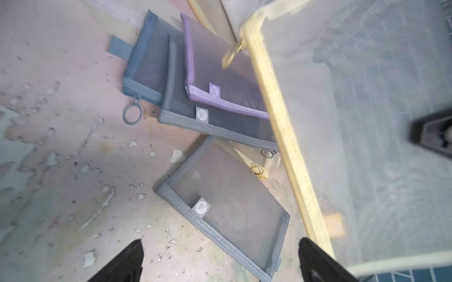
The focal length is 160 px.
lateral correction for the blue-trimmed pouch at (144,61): left
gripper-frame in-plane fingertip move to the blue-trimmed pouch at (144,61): left: 97 millimeters, up: 92 millimeters
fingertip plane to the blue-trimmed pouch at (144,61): 165 millimeters
